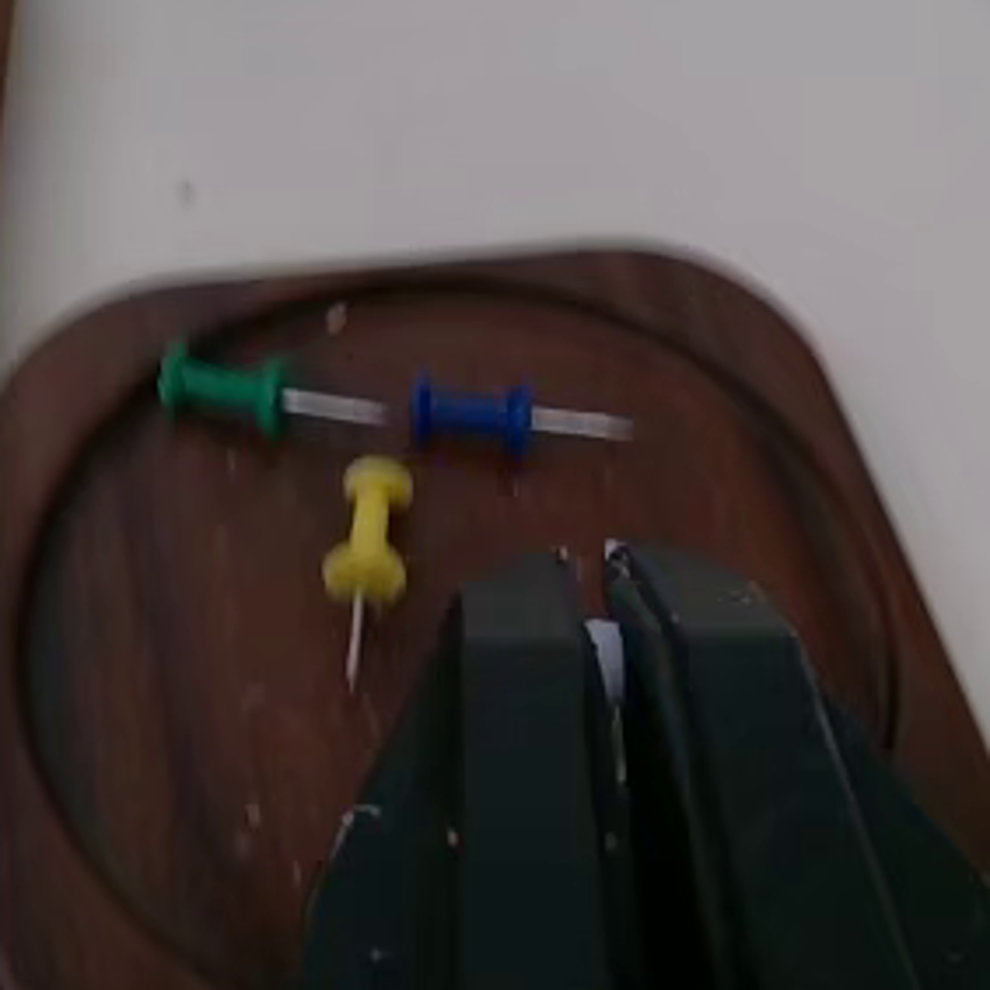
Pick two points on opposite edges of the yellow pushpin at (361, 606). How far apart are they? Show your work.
Real size ≈ 2.4 cm
Endpoints: (355, 687), (373, 457)
Apparent size = √((373 - 355)² + (687 - 457)²) = 231 px
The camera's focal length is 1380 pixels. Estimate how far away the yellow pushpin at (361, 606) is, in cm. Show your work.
Depth = focal length · real size / apparent size = 1380 · 2.4 / 231 = 14.3 cm
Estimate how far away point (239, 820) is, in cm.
11.9
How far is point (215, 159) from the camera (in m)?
0.180
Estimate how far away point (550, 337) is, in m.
0.155
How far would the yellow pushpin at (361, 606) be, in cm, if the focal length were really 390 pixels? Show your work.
Depth = focal length · real size / apparent size = 390 · 2.4 / 231 = 4.1 cm
